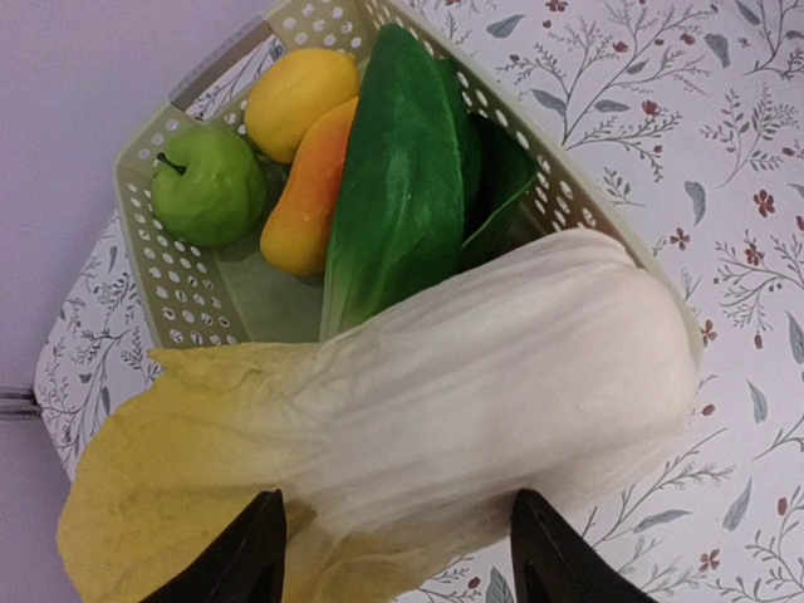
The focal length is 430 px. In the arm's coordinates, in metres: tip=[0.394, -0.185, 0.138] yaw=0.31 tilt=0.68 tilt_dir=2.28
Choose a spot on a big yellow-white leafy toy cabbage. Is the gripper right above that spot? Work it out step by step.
Big yellow-white leafy toy cabbage: at (537, 371)
Where the gripper would land: (399, 512)
Offset right in the picture ≈ 0.032 m
Offset up in the picture ≈ 0.034 m
Picture right, in the arm's axes = (cos(yaw), sin(yaw)) = (cos(0.31), sin(0.31)) = (0.952, 0.305)
Picture up, in the arm's axes = (-sin(yaw), cos(yaw)) = (-0.305, 0.952)
Move = offset right · picture right + offset up · picture up = 0.032 · (0.952, 0.305) + 0.034 · (-0.305, 0.952) = (0.020, 0.042) m
Target = tip + move = (0.394, -0.185) + (0.020, 0.042) = (0.414, -0.143) m
Distance to move = √(0.020² + 0.042²) = 0.047 m
Lined up (within 0.02 m)? 0.047 ≥ 0.02, so no
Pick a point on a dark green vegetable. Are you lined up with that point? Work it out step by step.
Dark green vegetable: at (397, 222)
Where the gripper would land: (399, 512)
Offset right in the picture ≈ -0.017 m
Offset up in the picture ≈ 0.092 m
Picture right, in the arm's axes = (cos(yaw), sin(yaw)) = (cos(0.31), sin(0.31)) = (0.952, 0.305)
Picture up, in the arm's axes = (-sin(yaw), cos(yaw)) = (-0.305, 0.952)
Move = offset right · picture right + offset up · picture up = -0.017 · (0.952, 0.305) + 0.092 · (-0.305, 0.952) = (-0.044, 0.082) m
Target = tip + move = (0.394, -0.185) + (-0.044, 0.082) = (0.350, -0.103) m
Distance to move = √((-0.044)² + 0.082²) = 0.093 m
Lined up (within 0.02 m)? 0.093 ≥ 0.02, so no
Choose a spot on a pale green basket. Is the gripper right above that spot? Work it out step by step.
Pale green basket: at (205, 298)
Where the gripper would land: (399, 512)
Offset right in the picture ≈ -0.163 m
Offset up in the picture ≈ 0.077 m
Picture right, in the arm's axes = (cos(yaw), sin(yaw)) = (cos(0.31), sin(0.31)) = (0.952, 0.305)
Picture up, in the arm's axes = (-sin(yaw), cos(yaw)) = (-0.305, 0.952)
Move = offset right · picture right + offset up · picture up = -0.163 · (0.952, 0.305) + 0.077 · (-0.305, 0.952) = (-0.179, 0.024) m
Target = tip + move = (0.394, -0.185) + (-0.179, 0.024) = (0.215, -0.161) m
Distance to move = √((-0.179)² + 0.024²) = 0.181 m
Lined up (within 0.02 m)? 0.181 ≥ 0.02, so no
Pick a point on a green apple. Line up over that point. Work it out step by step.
Green apple: at (210, 191)
Where the gripper would land: (399, 512)
Offset right in the picture ≈ -0.139 m
Offset up in the picture ≈ 0.135 m
Picture right, in the arm's axes = (cos(yaw), sin(yaw)) = (cos(0.31), sin(0.31)) = (0.952, 0.305)
Picture up, in the arm's axes = (-sin(yaw), cos(yaw)) = (-0.305, 0.952)
Move = offset right · picture right + offset up · picture up = -0.139 · (0.952, 0.305) + 0.135 · (-0.305, 0.952) = (-0.174, 0.086) m
Target = tip + move = (0.394, -0.185) + (-0.174, 0.086) = (0.220, -0.099) m
Distance to move = √((-0.174)² + 0.086²) = 0.194 m
Lined up before the move (within 0.02 m)? 0.194 ≥ 0.02, so no
